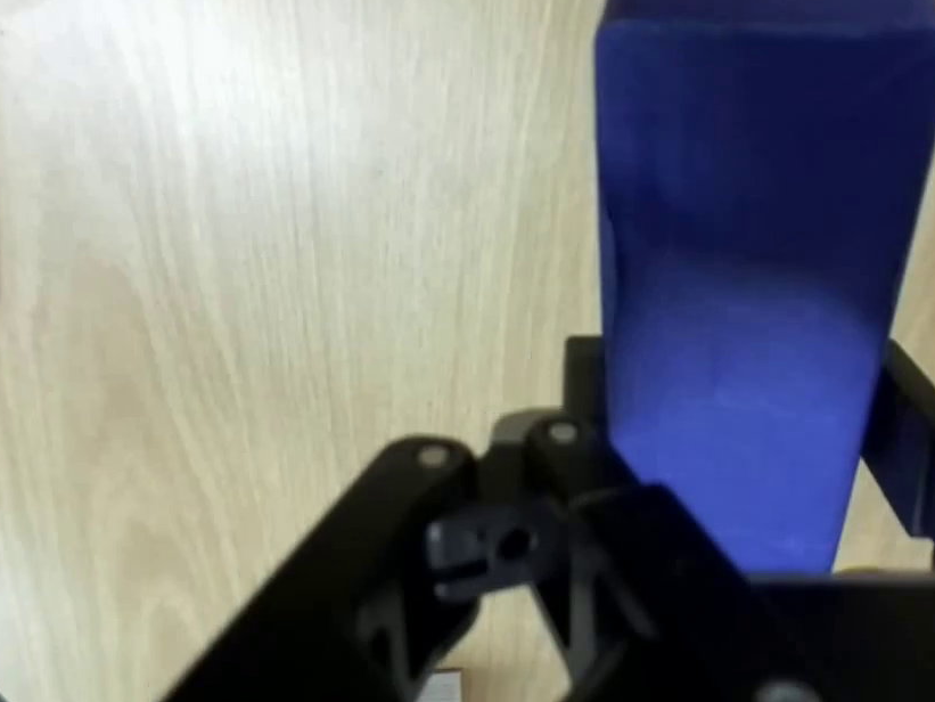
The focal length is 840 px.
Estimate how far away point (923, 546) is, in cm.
53.6
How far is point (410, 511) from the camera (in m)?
0.105
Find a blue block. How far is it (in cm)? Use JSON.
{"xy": [778, 65], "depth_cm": 12.2}
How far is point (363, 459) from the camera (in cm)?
42.0
